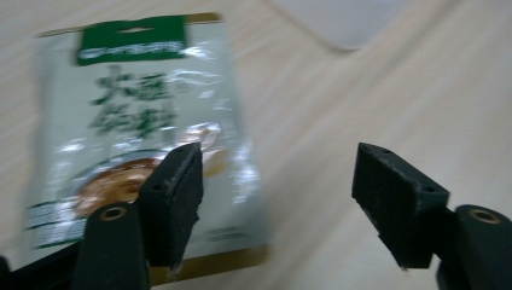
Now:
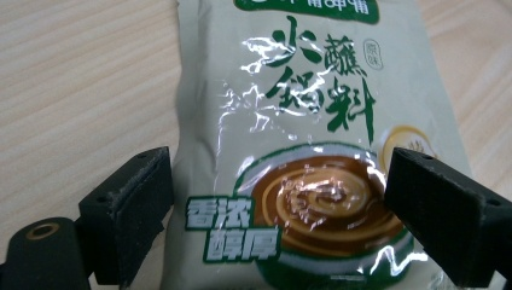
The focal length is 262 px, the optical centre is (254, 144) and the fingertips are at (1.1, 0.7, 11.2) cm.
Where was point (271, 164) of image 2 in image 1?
[86, 174]
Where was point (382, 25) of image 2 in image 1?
[193, 59]
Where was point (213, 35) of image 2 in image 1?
[54, 88]
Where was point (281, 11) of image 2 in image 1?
[110, 62]
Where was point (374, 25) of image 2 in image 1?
[187, 60]
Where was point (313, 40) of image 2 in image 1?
[132, 80]
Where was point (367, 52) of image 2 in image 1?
[177, 81]
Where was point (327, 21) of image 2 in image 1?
[147, 63]
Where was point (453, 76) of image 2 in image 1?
[250, 85]
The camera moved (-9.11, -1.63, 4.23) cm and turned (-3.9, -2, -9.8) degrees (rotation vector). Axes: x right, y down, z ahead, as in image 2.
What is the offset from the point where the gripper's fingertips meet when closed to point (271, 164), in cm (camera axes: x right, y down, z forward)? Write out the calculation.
Same point in image 1: (86, 174)
Lens distortion: small
Without the rotation = (86, 174) rotated by (3.9, 2, 9.8) degrees = (98, 128)
Shift in x = 98 - 271 = -173 px
Pixels from centre = 98 - 254 = -156 px
Depth = (focal length * move right - pixels from centre * move ahead) / shift = (262 * (-9.11) - (-156) * 4.23) / (-173) = (-2386.82 - (-659.88)) / (-173) = -1726.94 / (-173) = 10.0 cm
Right of the camera = (x - centre x) * depth / focal length = (271 - 254) * 10.0 / 262 = 0.6 cm
Down from the camera = (y - centre y) * depth / focal length = (164 - 144) * 10.0 / 262 = 0.8 cm
Offset = (right, down, depth) - fingertips = (0.6, 0.8, 10.0) - (1.1, 0.7, 11.2) = (-0.5, 0.1, -1.2) cm
Between the fingers? yes
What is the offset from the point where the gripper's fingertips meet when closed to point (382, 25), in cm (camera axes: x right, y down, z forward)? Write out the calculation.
Same point in image 1: (193, 59)
Lens distortion: small
Without the rotation = (193, 59) rotated by (3.9, 2, 9.8) degrees = (218, 31)
Shift in x = 218 - 382 = -164 px
Pixels from centre = 218 - 254 = -36 px
Depth = (focal length * move right - pixels from centre * move ahead) / shift = (262 * (-9.11) - (-36) * 4.23) / (-164) = (-2386.82 - (-152.28)) / (-164) = -2234.54 / (-164) = 13.6 cm
Right of the camera = (x - centre x) * depth / focal length = (382 - 254) * 13.6 / 262 = 6.6 cm
Down from the camera = (y - centre y) * depth / focal length = (25 - 144) * 13.6 / 262 = -6.2 cm
Offset = (right, down, depth) - fingertips = (6.6, -6.2, 13.6) - (1.1, 0.7, 11.2) = (5.5, -6.9, 2.4) cm
Between the fingers? no
